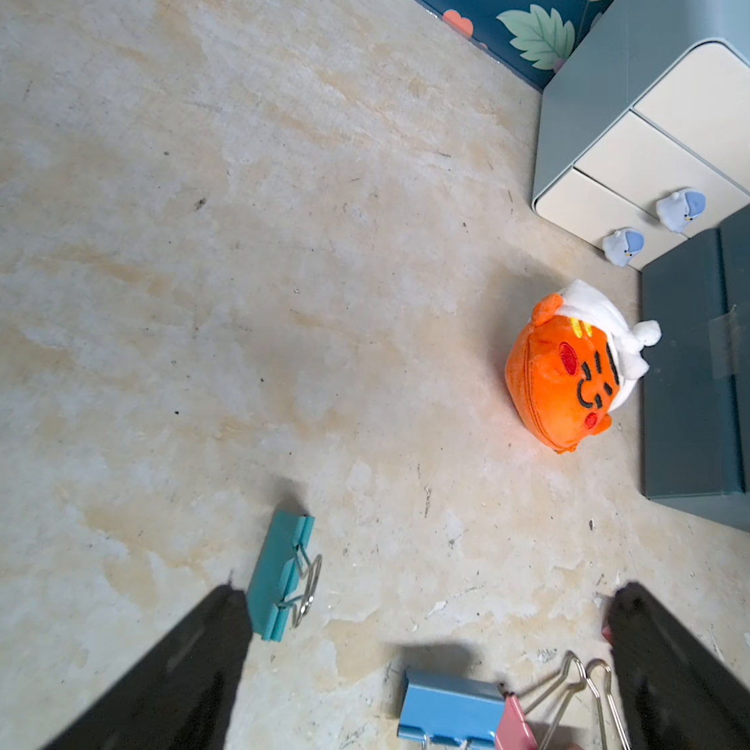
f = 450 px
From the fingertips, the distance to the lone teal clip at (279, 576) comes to 148 mm.
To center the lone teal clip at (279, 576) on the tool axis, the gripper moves 75 mm to the left and 97 mm down.
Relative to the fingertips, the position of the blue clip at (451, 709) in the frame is lower.
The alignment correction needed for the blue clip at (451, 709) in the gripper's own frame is 6 mm to the right and 163 mm down.
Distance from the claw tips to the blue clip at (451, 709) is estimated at 175 mm.
